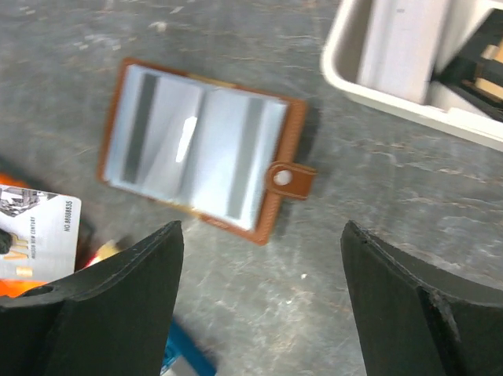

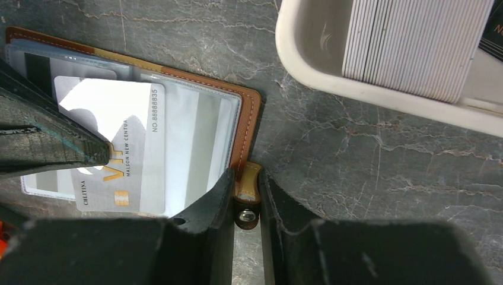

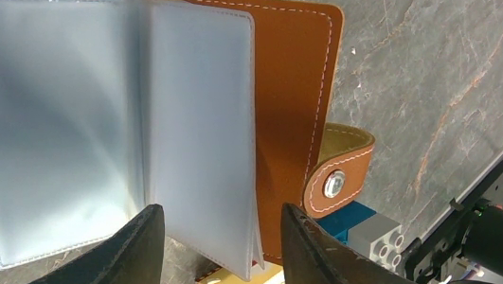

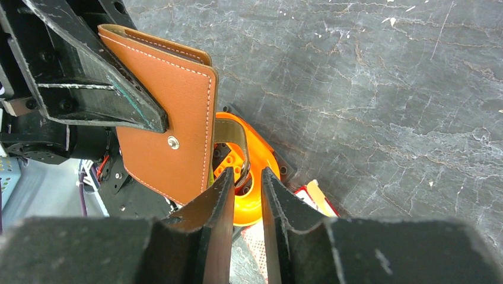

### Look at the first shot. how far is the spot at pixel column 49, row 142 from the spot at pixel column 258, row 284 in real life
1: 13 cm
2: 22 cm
2

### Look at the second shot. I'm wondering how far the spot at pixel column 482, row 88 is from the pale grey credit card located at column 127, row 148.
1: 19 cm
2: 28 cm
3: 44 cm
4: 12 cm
1

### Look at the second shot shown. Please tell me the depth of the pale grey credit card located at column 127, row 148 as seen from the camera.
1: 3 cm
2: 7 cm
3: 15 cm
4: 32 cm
3

